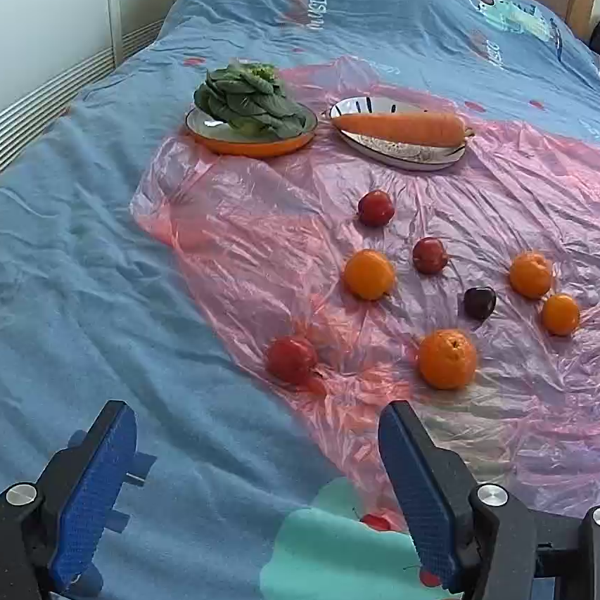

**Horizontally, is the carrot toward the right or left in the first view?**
right

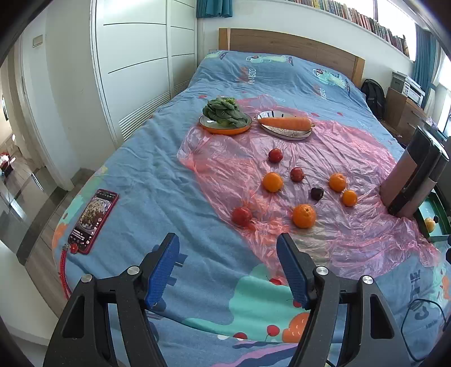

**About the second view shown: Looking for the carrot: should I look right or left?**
right

